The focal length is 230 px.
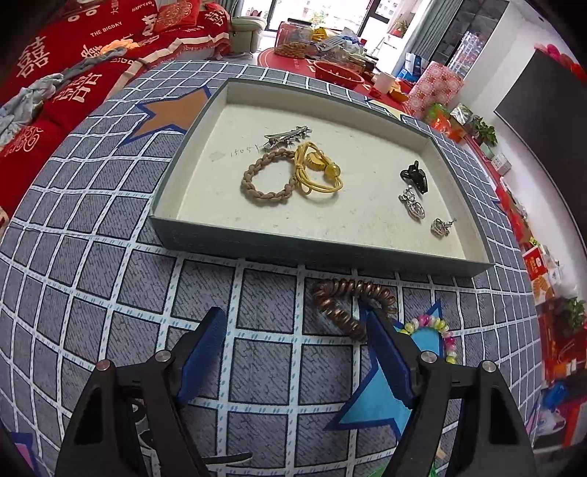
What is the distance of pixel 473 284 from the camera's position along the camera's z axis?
0.189m

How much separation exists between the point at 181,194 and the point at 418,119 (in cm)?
271.0

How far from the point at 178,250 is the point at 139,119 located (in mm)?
194

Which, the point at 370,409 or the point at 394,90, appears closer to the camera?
the point at 370,409

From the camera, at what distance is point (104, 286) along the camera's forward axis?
0.343 feet

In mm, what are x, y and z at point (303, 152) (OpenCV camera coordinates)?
(6, -81, 175)

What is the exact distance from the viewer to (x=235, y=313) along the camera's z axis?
0.402 feet

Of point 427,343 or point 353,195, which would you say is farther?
point 353,195

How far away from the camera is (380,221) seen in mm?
183

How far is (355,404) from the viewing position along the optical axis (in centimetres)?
11.2

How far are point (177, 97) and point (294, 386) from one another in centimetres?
33.0

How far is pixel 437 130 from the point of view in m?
1.699

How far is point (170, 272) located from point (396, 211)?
192mm

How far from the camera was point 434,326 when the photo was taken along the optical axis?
0.484ft

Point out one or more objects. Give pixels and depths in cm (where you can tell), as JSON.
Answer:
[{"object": "red sofa", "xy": [73, 55]}, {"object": "cluttered red table", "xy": [330, 55]}, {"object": "silver clip", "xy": [288, 137], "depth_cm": 19.6}, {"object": "grey-green tray", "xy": [330, 253], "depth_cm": 13.0}, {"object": "brown spiral hair tie", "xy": [349, 299]}, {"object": "yellow cord tie", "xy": [319, 171]}]

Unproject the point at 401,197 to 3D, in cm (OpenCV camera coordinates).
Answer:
(10.4, -5.4, 20.4)

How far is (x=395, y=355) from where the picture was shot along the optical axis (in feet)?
0.249

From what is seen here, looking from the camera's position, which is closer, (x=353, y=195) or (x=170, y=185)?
(x=170, y=185)
